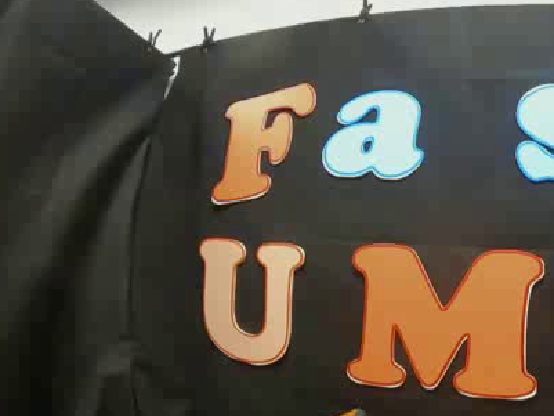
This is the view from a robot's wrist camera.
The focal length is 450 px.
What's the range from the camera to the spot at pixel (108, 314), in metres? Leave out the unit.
1.236
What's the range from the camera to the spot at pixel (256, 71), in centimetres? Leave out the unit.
132.8
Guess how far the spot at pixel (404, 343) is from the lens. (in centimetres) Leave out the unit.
80.4
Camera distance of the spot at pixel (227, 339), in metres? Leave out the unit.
1.085
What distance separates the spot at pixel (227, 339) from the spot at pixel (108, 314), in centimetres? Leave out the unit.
41.0
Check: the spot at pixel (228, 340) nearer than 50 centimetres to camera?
no
